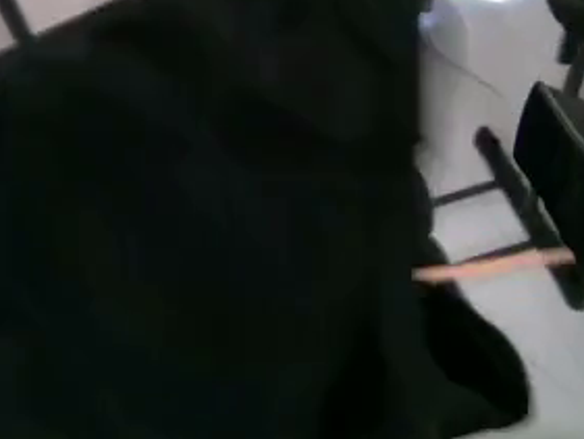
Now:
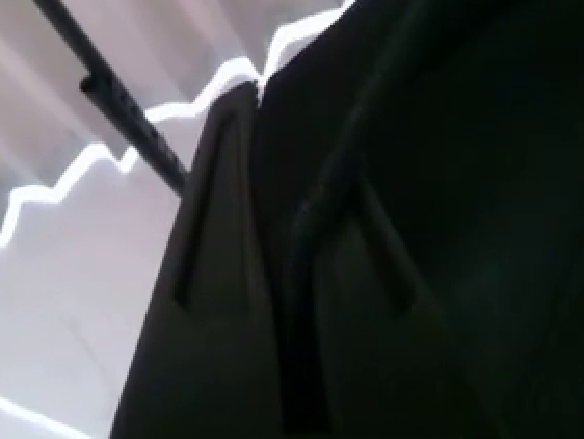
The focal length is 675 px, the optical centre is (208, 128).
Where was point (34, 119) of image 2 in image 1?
out of view
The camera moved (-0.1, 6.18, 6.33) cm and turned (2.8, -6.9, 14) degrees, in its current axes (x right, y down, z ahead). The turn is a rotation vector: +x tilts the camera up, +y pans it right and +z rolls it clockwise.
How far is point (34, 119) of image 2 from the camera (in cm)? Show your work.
Same point in image 1: out of view, so can't triangulate
Depth by eye: about 146.9 cm
